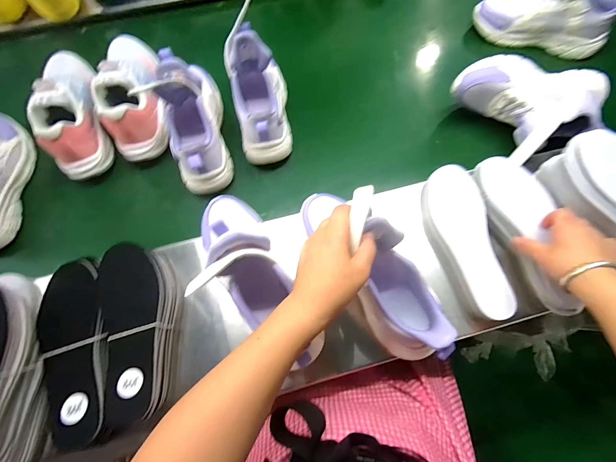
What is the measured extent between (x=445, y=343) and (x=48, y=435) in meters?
0.481

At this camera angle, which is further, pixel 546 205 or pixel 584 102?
pixel 584 102

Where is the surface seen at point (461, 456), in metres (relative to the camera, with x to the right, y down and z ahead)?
(0.195, 0.286, 0.373)

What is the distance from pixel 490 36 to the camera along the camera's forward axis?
61.2 cm

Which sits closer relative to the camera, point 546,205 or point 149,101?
point 546,205

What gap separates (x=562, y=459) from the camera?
0.880m

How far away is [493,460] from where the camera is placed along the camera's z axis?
98.8 centimetres

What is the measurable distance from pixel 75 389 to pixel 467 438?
0.506 meters

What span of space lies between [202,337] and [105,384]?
11.4 cm

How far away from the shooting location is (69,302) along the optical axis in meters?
0.369

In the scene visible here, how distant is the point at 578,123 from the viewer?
49.2cm

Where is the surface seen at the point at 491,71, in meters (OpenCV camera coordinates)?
(0.300, -0.260, 0.480)

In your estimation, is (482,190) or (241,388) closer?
(241,388)

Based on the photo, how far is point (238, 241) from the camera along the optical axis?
0.997 ft

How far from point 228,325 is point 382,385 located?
23.7cm

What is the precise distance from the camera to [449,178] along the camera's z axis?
0.448 meters

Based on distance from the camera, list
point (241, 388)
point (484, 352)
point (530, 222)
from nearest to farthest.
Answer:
point (241, 388)
point (530, 222)
point (484, 352)

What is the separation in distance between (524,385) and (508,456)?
0.243 metres

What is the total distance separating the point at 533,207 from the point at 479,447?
101.0 centimetres

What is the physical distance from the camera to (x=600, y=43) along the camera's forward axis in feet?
1.871

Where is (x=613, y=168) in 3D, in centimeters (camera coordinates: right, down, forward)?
(40.8, -8.4, 39.3)

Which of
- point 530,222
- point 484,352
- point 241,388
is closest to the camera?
point 241,388

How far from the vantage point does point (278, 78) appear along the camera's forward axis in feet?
1.810
